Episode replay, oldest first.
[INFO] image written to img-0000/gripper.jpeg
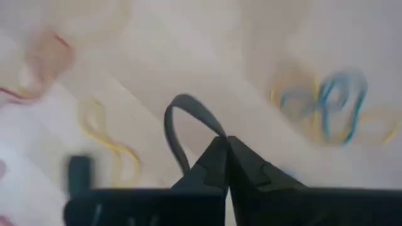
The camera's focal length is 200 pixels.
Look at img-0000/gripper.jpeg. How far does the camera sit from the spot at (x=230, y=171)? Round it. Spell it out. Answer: eight centimetres
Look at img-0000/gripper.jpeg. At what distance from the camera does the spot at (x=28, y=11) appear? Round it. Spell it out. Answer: twenty-one centimetres
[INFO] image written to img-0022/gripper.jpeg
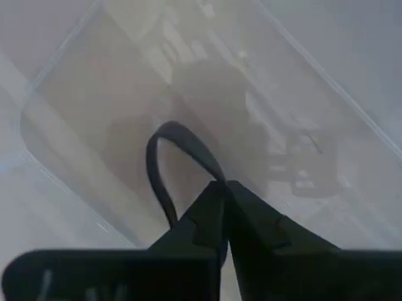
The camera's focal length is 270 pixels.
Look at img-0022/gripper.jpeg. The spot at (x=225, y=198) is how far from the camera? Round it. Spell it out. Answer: ten centimetres
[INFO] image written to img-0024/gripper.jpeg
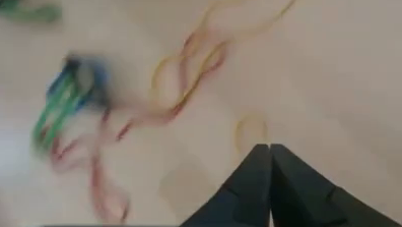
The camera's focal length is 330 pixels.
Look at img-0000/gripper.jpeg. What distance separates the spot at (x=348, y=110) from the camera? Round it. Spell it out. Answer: twenty-one centimetres
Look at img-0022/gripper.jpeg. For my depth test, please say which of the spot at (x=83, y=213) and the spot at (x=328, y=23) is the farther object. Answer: the spot at (x=83, y=213)
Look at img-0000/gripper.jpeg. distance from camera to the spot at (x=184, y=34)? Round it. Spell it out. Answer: twenty-one centimetres
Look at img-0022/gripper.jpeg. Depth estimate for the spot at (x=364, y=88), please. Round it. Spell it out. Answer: eleven centimetres
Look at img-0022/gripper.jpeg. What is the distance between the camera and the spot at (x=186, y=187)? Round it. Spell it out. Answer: twelve centimetres
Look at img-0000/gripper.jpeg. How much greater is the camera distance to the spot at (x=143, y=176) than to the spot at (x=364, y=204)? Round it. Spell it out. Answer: nineteen centimetres
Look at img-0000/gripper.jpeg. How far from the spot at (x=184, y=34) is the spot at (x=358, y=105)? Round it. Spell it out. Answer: nineteen centimetres
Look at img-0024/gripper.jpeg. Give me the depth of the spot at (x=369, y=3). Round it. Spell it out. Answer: twenty-two centimetres
